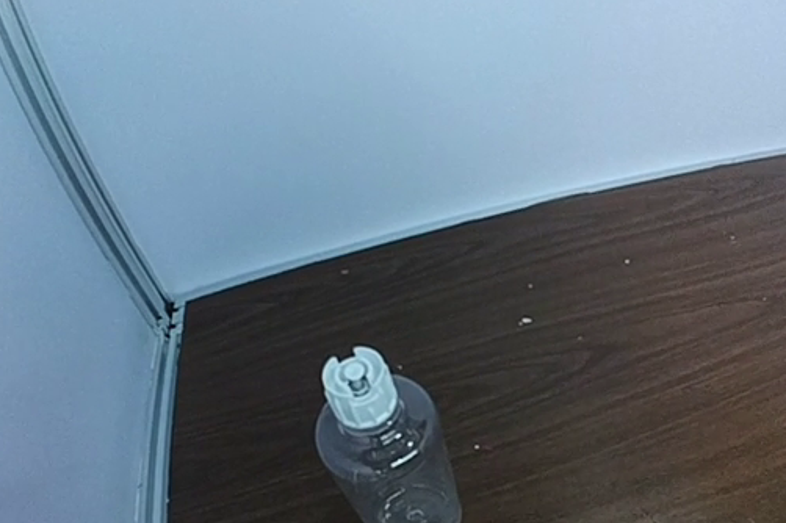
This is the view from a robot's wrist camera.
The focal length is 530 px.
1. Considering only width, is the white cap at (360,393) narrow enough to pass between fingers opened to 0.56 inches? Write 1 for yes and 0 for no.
0
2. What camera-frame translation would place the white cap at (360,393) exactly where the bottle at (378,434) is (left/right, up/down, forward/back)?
0.3 inches to the right; 0.8 inches down; 0.4 inches forward
